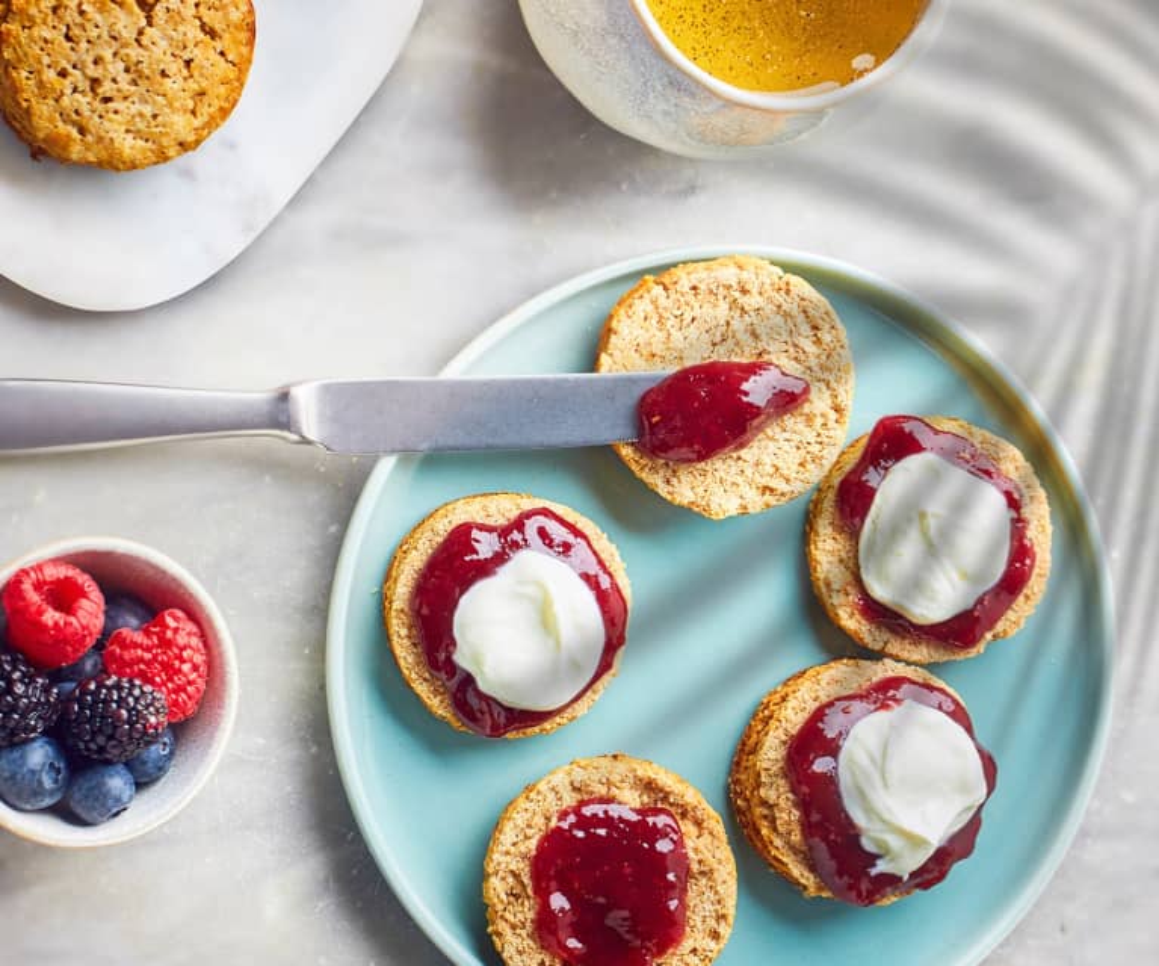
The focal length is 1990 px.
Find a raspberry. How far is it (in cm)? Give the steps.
Pixel: (163, 659)
Edges: (123, 628), (204, 693)
Apparent size = sqrt((204 - 123)**2 + (693 - 628)**2) = 104 px
True size ~ 2.4 cm
Depth = focal length * true size / apparent size = 1990 * 2.4 / 104 = 45.9 cm
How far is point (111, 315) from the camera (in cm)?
49.3
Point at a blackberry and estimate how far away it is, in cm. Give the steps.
Pixel: (112, 718)
Edges: (61, 726), (168, 708)
Apparent size = sqrt((168 - 61)**2 + (726 - 708)**2) = 109 px
True size ~ 2.5 cm
Depth = focal length * true size / apparent size = 1990 * 2.5 / 109 = 45.6 cm
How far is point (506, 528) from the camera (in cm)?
48.0
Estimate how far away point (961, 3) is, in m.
0.524
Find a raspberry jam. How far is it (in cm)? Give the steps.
Pixel: (828, 795)
Edges: (865, 904), (868, 687)
Apparent size = sqrt((868 - 865)**2 + (904 - 687)**2) = 217 px
True size ~ 5.3 cm
Depth = focal length * true size / apparent size = 1990 * 5.3 / 217 = 48.6 cm
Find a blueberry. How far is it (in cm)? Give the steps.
Pixel: (100, 792)
Edges: (68, 808), (132, 777)
Apparent size = sqrt((132 - 68)**2 + (808 - 777)**2) = 71 px
True size ~ 1.6 cm
Depth = focal length * true size / apparent size = 1990 * 1.6 / 71 = 44.8 cm
